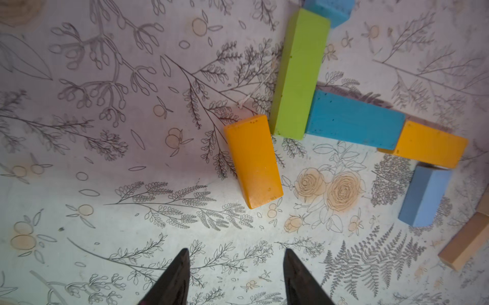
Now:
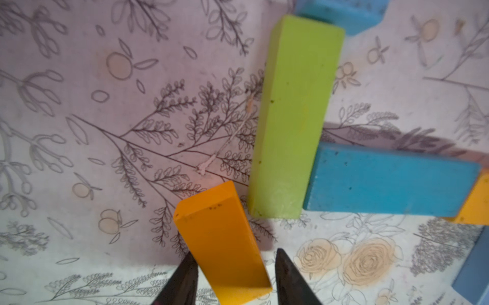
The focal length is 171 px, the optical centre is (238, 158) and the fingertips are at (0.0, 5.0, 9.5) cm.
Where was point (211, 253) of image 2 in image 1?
[249, 156]
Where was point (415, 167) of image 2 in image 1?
[369, 111]
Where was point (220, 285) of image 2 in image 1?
[250, 185]
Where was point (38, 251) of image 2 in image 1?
[117, 157]
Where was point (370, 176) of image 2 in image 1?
[344, 113]
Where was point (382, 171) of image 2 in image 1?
[351, 111]
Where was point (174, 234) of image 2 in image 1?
[216, 153]
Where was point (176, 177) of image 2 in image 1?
[223, 108]
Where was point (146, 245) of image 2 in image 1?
[195, 160]
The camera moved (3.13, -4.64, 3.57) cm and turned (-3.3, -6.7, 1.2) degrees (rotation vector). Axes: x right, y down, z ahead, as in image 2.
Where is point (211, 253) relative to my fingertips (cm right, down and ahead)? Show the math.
Match in image 1: (249, 156)
Lens distortion: small
Corrected for the turn = (249, 156) rotated by (3.3, 6.7, -1.2) degrees = (269, 146)
Disparity in y = 146 - 253 = -107 px
Pixels from centre = 146 - 158 = -12 px
Depth = (focal length * move down - pixels from centre * move ahead) / disparity = (171 * (-4.64) - (-12) * 3.57) / (-107) = (-793.44 - (-42.84)) / (-107) = -750.6 / (-107) = 7.0 cm
Right of the camera: about -1.1 cm
Down from the camera: about 3.7 cm
From the fingertips = (right, down, depth) - fingertips = (-1.1, 3.7, 7.0) - (0.0, 5.0, 9.5) = (-1.1, -1.3, -2.5) cm
Between the fingers? no
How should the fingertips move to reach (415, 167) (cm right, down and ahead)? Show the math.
Match in image 1: (369, 111)
Lens distortion: small
Corrected for the turn = (369, 111) rotated by (3.3, 6.7, -1.2) degrees = (406, 91)
Disparity in y = 91 - 167 = -76 px
Pixels from centre = 91 - 158 = -67 px
Depth = (focal length * move down - pixels from centre * move ahead) / disparity = (171 * (-4.64) - (-67) * 3.57) / (-76) = (-793.44 - (-239.19)) / (-76) = -554.25 / (-76) = 7.3 cm
Right of the camera = (x - centre x) * depth / focal length = (415 - 238) * 7.3 / 171 = 7.6 cm
Down from the camera = (y - centre y) * depth / focal length = (167 - 158) * 7.3 / 171 = 0.4 cm
From the fingertips = (right, down, depth) - fingertips = (7.6, 0.4, 7.3) - (0.0, 5.0, 9.5) = (7.6, -4.6, -2.2) cm
Between the fingers? no
